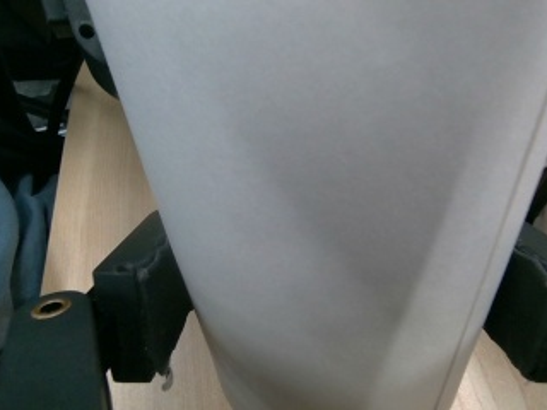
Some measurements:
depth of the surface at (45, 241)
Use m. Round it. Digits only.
0.26

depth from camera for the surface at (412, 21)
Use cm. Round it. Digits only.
3

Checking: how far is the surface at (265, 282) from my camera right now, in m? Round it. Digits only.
0.06

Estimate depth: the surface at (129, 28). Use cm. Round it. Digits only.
4

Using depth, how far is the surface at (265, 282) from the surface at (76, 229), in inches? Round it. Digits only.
9

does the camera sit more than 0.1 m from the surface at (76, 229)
Yep

